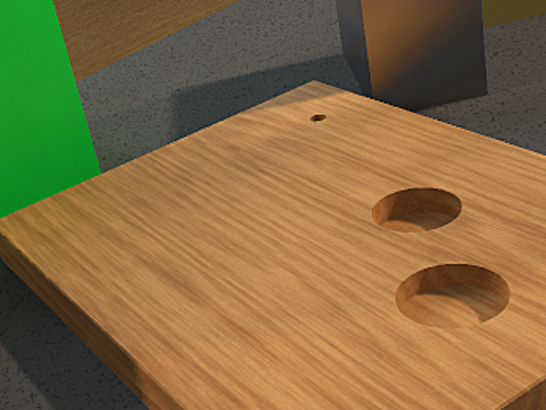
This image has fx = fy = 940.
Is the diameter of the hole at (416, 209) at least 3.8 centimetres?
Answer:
No
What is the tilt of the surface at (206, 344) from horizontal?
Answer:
0 deg
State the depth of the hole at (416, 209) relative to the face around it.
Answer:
0.8 centimetres
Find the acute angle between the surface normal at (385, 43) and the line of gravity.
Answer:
90 deg
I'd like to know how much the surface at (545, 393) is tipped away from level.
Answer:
90 deg
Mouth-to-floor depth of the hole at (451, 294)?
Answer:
0.7 centimetres
